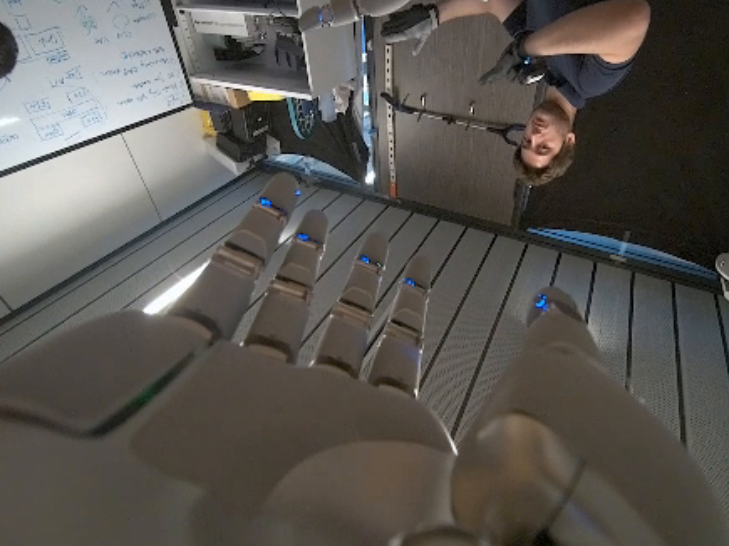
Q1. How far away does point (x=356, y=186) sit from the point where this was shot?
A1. 108.7 in.

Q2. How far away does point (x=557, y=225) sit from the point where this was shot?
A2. 85.9 in.

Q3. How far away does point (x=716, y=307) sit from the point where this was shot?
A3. 71.8 in.

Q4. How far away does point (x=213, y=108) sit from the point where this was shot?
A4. 91.5 in.

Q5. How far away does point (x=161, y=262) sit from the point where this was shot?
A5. 88.4 in.

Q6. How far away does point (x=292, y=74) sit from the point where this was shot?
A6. 84.6 in.

